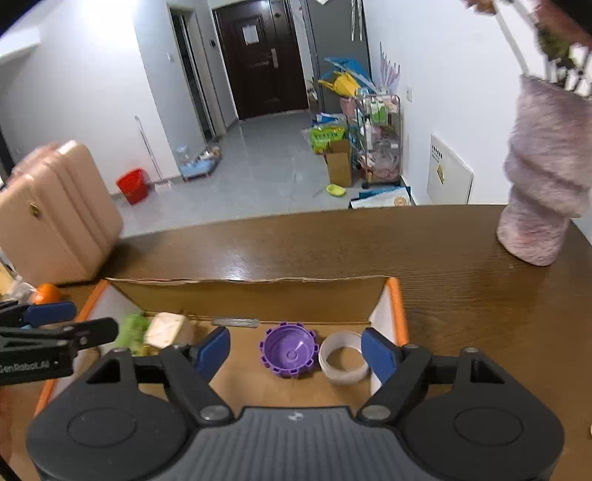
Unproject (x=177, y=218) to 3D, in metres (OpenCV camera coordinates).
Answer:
(-0.980, -0.404, 2.080)

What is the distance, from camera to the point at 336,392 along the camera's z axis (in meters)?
0.22

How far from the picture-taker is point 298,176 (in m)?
2.21

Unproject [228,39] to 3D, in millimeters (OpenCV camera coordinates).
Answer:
(-1066, -3525, 3050)

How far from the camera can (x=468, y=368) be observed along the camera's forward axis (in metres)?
0.07

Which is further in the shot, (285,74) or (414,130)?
(285,74)

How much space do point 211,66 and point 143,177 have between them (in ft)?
6.72

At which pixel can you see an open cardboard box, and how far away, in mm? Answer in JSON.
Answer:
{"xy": [258, 296], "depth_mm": 256}

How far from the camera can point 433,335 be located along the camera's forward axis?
246mm

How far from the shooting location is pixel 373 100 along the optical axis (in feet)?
4.56

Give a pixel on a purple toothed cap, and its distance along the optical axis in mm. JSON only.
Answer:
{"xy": [291, 354], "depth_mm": 239}

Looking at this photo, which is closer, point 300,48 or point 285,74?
point 300,48

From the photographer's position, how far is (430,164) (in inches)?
44.65

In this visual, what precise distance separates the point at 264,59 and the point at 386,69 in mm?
2792

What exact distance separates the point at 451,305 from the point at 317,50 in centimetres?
267.9

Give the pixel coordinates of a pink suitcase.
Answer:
(56, 210)

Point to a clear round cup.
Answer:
[344, 356]

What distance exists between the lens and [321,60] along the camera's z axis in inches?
80.26

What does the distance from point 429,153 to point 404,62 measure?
0.62 meters

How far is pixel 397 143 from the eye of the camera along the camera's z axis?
1.63m
